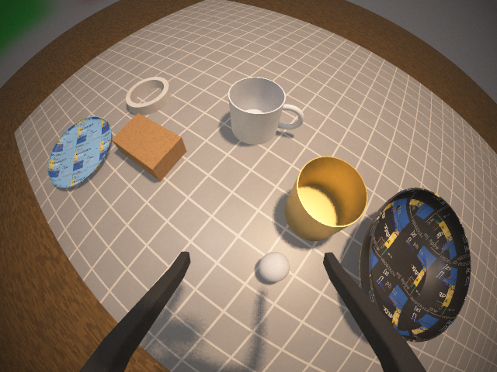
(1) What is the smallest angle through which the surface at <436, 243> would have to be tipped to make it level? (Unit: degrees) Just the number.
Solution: 40
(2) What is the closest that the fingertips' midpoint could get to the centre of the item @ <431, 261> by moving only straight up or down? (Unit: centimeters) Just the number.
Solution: 24.6
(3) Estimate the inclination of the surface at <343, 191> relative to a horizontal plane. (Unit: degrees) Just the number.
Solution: 89
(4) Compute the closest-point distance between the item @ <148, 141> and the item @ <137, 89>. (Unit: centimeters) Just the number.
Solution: 3.3
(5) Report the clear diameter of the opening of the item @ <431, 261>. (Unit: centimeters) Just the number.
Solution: 21.6
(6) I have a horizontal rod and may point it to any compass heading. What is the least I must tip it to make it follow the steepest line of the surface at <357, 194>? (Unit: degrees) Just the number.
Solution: 89
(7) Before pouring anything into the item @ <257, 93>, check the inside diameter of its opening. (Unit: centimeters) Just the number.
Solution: 8.4
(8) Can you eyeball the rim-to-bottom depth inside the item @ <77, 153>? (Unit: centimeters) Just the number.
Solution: 1.3
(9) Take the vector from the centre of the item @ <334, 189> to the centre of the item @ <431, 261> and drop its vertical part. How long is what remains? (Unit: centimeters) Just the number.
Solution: 18.0
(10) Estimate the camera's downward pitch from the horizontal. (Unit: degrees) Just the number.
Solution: 65
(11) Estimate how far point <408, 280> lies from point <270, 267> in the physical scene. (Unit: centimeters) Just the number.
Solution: 23.8
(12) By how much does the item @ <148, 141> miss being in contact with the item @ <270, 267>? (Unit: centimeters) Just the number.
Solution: 19.6
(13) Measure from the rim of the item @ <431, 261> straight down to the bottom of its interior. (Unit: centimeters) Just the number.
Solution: 6.9
